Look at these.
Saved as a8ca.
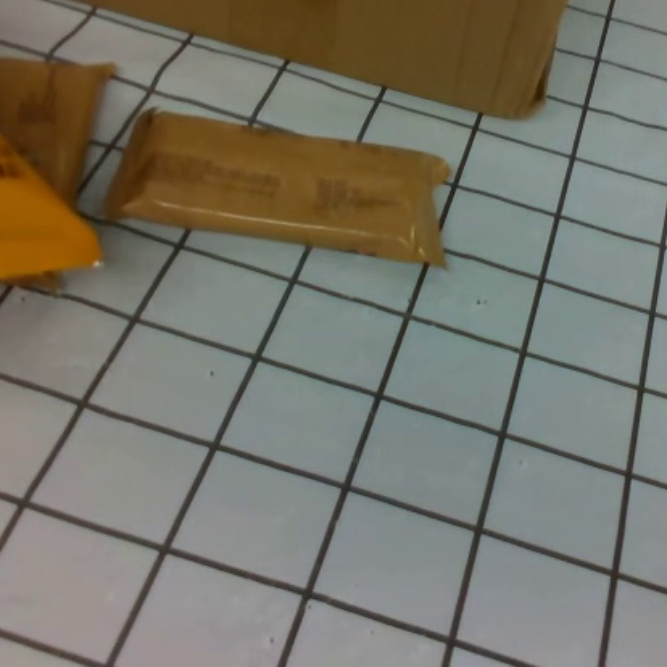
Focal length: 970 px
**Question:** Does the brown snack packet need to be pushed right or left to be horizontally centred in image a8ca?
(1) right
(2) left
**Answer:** (1)

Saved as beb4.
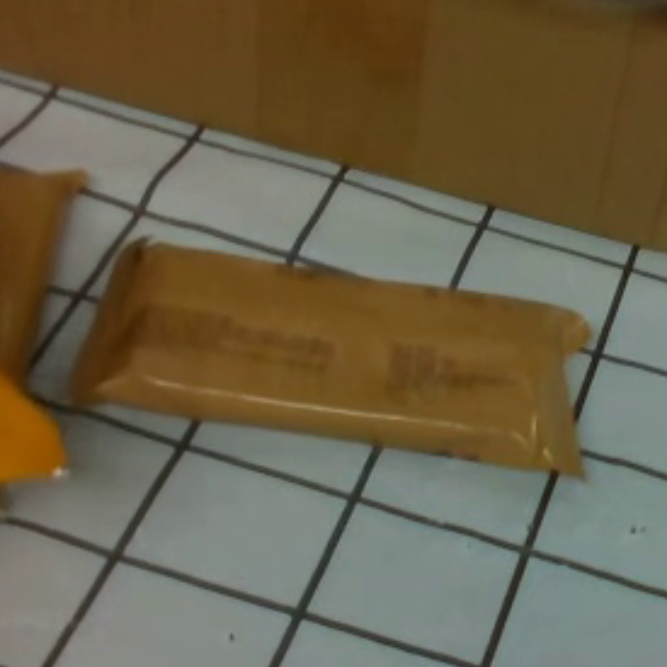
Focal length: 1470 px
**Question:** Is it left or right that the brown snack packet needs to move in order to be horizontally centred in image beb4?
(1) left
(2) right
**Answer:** (2)

